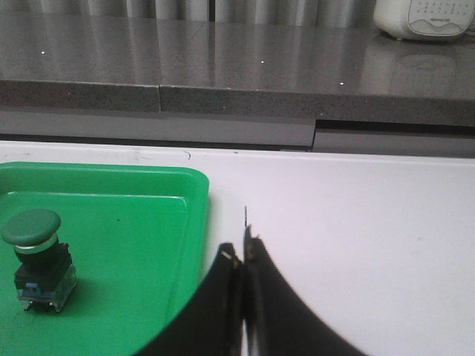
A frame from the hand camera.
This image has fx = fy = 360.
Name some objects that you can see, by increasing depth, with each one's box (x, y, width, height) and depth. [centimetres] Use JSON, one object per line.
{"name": "green tray", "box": [0, 162, 209, 193], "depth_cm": 36.8}
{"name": "white plastic device", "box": [373, 0, 102, 40], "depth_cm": 82.8}

